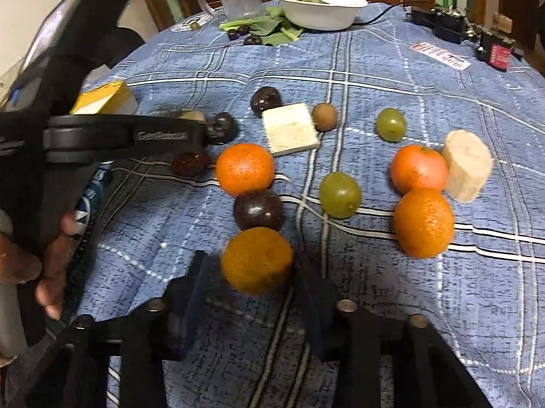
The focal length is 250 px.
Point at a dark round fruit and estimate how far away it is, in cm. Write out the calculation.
Position in the image: (255, 207)
Edges: (233, 210), (283, 210)
Span in pixels = 283 - 233 = 50 px
Real span ≈ 2.7 cm
Distance from the camera = focal length * real span / span in pixels = 250 * 2.7 / 50 = 13.5 cm
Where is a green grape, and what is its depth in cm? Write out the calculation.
Position in the image: (341, 195)
Edges: (320, 182), (357, 207)
Span in pixels = sqrt((357 - 320)^2 + (207 - 182)^2) = 45 px
Real span ≈ 2.4 cm
Distance from the camera = focal length * real span / span in pixels = 250 * 2.4 / 45 = 13.3 cm
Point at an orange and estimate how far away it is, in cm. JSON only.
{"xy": [422, 219], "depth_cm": 9.2}
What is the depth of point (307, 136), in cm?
15.7
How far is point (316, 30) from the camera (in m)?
0.319
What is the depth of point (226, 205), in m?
0.157
